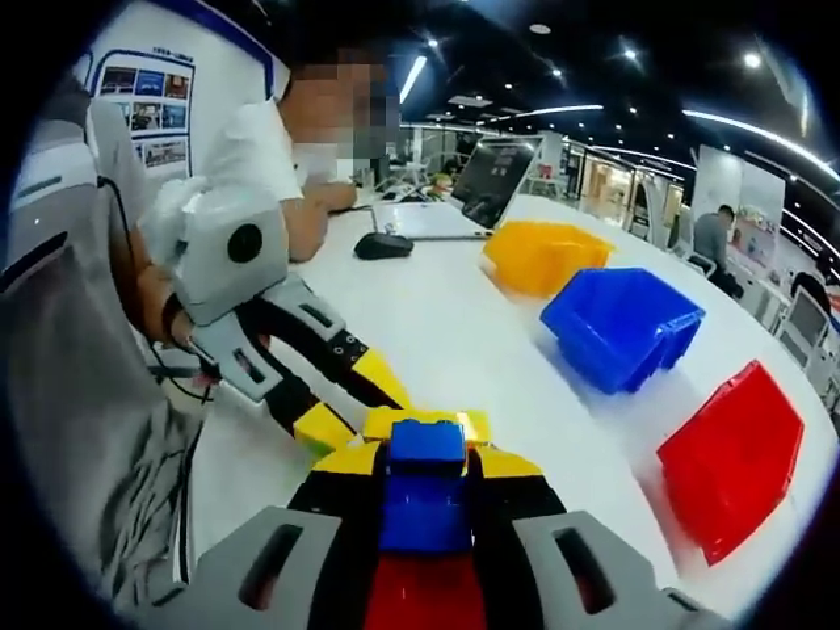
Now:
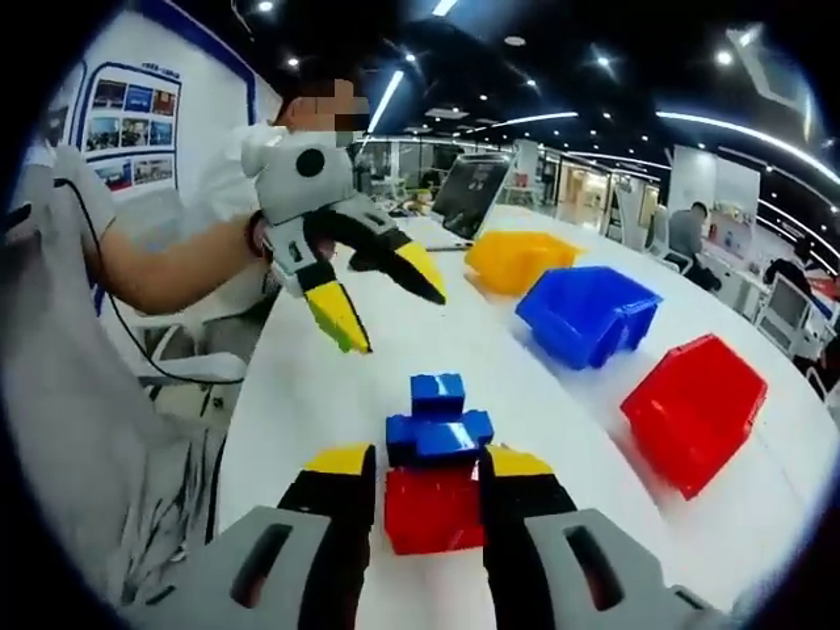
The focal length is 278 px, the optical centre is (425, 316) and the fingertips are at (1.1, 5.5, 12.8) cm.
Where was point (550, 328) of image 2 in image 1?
[580, 341]
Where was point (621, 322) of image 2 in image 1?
[666, 341]
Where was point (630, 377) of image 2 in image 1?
[666, 404]
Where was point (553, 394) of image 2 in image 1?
[578, 421]
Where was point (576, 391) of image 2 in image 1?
[606, 421]
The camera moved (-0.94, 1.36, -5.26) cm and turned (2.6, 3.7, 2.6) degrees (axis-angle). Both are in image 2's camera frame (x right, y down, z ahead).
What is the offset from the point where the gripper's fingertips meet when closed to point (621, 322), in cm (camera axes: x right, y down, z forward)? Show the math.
Same point in image 1: (666, 341)
Lens distortion: too large to triangulate
Estimated depth ~ 23.4 cm
Right of the camera ~ 20.1 cm
Down from the camera ~ 0.6 cm
From the fingertips = (right, down, depth) - fingertips = (20.1, 0.6, 23.4) - (1.1, 5.5, 12.8) = (19.0, -4.9, 10.6) cm
Would the fingertips close on that exact spot? no
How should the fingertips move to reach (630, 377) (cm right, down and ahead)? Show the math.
Same point in image 1: (666, 404)
Lens distortion: too large to triangulate
Estimated depth ~ 25.3 cm
Right of the camera ~ 23.9 cm
Down from the camera ~ 7.1 cm
From the fingertips = (right, down, depth) - fingertips = (23.9, 7.1, 25.3) - (1.1, 5.5, 12.8) = (22.8, 1.6, 12.5) cm
Would the fingertips close on that exact spot? no
